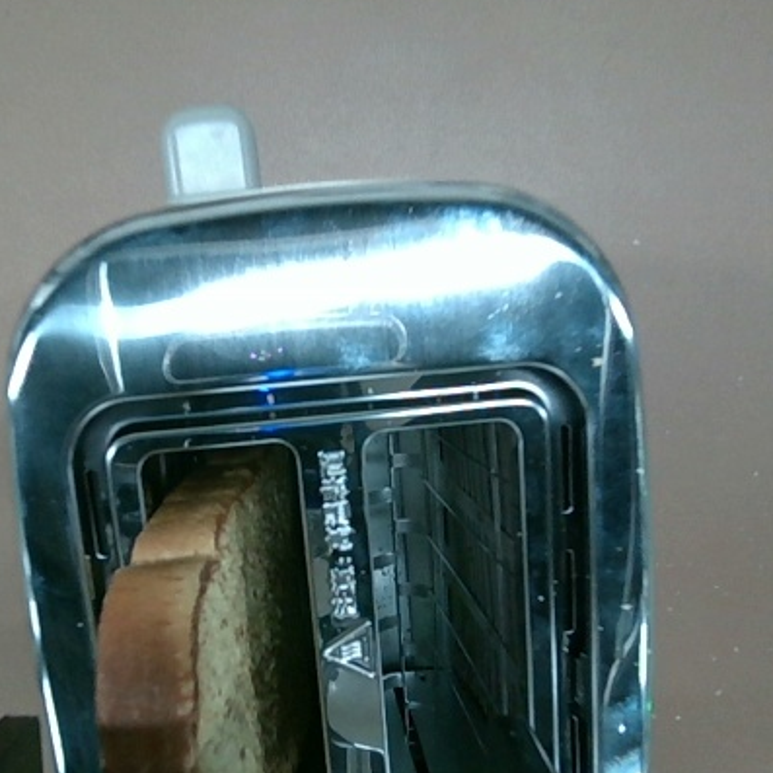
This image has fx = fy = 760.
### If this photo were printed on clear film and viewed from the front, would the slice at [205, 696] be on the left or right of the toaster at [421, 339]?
left

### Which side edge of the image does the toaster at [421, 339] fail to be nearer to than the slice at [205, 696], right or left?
left

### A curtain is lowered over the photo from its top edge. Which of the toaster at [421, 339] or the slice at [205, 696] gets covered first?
the toaster

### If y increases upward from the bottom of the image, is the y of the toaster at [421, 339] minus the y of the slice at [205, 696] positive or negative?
positive

